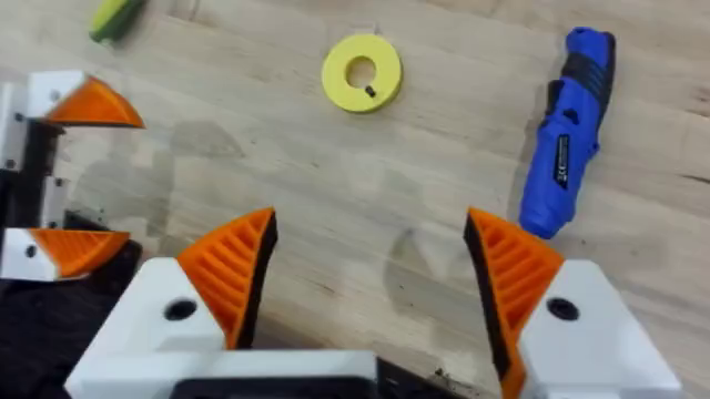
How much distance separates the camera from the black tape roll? black tape roll not visible
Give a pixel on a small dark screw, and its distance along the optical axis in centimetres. 369,90, 43.7 cm
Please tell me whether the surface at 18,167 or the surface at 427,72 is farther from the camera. the surface at 427,72
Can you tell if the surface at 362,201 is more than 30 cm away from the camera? yep
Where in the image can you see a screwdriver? 566,140
